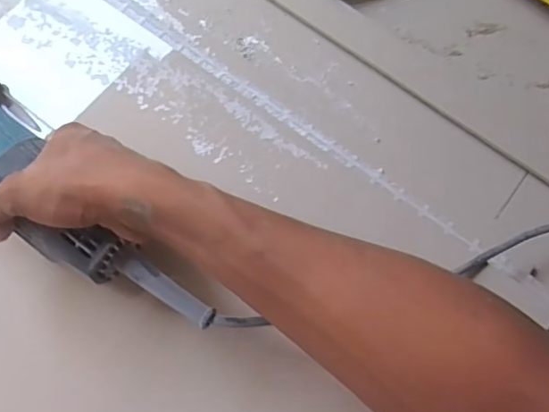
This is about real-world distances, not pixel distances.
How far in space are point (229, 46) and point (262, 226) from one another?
32.9 cm

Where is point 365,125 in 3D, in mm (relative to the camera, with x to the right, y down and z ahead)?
(91, -81, 552)

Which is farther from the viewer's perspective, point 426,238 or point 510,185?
point 510,185

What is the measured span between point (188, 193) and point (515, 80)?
16.57 inches

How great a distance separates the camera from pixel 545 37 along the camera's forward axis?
59.6 cm

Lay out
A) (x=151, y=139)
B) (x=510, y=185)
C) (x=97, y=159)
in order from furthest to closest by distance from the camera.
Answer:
(x=510, y=185) → (x=151, y=139) → (x=97, y=159)

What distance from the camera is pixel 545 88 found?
0.572 metres

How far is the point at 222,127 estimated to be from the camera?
0.450 meters

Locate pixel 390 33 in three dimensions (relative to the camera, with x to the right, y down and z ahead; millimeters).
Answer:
(124, -184, 583)

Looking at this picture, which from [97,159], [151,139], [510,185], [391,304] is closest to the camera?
[391,304]

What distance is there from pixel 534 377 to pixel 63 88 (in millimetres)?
396

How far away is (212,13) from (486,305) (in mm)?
430

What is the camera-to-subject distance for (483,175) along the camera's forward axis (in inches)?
21.23

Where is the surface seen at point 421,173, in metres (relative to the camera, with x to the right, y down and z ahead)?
(0.142, -0.032, 0.539)

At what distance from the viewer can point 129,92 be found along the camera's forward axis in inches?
18.09

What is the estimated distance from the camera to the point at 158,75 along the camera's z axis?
18.34 inches

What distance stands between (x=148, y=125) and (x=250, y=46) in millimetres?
176

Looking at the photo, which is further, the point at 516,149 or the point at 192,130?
the point at 516,149

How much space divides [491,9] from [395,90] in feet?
0.497

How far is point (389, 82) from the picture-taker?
563mm

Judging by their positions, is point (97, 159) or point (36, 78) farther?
point (36, 78)

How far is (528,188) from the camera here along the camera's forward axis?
53.8cm

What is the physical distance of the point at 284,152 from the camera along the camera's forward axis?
0.446 meters
